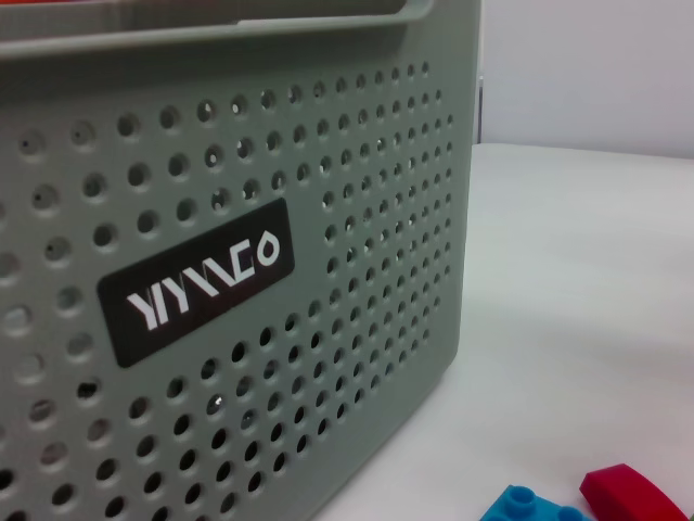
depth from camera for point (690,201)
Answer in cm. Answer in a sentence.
The estimated depth of point (690,201) from the camera is 54.6 cm.
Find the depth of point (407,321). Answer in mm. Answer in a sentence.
Along the camera's viewing axis, point (407,321) is 247 mm out.
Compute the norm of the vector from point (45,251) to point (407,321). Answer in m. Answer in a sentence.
The distance of point (45,251) from point (407,321) is about 0.147 m.
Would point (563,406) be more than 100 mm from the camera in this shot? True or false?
True.
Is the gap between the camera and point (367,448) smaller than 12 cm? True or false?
False.
